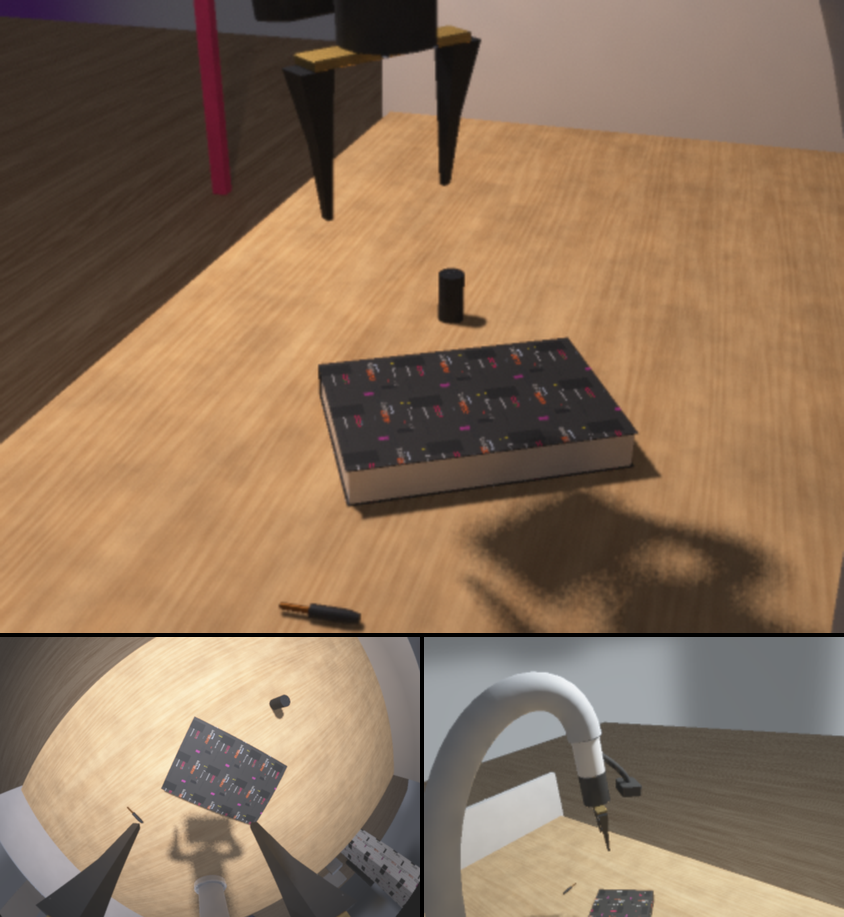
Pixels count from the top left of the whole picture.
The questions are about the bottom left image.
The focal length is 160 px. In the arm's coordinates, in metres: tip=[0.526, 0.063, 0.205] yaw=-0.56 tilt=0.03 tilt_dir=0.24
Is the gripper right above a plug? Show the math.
Plug: pixel (135, 816)
Where the gripper would land: (192, 773)
Error right in the image ~ -0.120 m
Error up in the image ~ -0.099 m
Image right, in the arm's axes = (cos(yaw), sin(yaw)) = (cos(-0.56), sin(-0.56)) = (0.847, -0.531)
Image up, in the arm's axes = (-sin(yaw), cos(yaw)) = (0.531, 0.847)
Move = error right * image right + error up * image up = -0.120 * (0.847, -0.531) + (-0.099) * (0.531, 0.847) = (-0.154, -0.020) m
Goal = tip + move = (0.526, 0.063) + (-0.154, -0.020) = (0.372, 0.043) m
Length of the move = sqrt((-0.154)**2 + (-0.020)**2) = 0.155 m
Lined up (within 0.02 m)? 0.155 >= 0.02, so no
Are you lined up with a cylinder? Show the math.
Cylinder: pixel (280, 702)
Where the gripper would land: (192, 773)
Error right in the image ~ 0.155 m
Error up in the image ~ 0.128 m
Image right, in the arm's axes = (cos(yaw), sin(yaw)) = (cos(-0.56), sin(-0.56)) = (0.847, -0.531)
Image up, in the arm's axes = (-sin(yaw), cos(yaw)) = (0.531, 0.847)
Move = error right * image right + error up * image up = 0.155 * (0.847, -0.531) + 0.128 * (0.531, 0.847) = (0.199, 0.026) m
Goal = tip + move = (0.526, 0.063) + (0.199, 0.026) = (0.725, 0.089) m
Length of the move = sqrt(0.199**2 + 0.026**2) = 0.201 m
Lined up (within 0.02 m)? 0.201 >= 0.02, so no
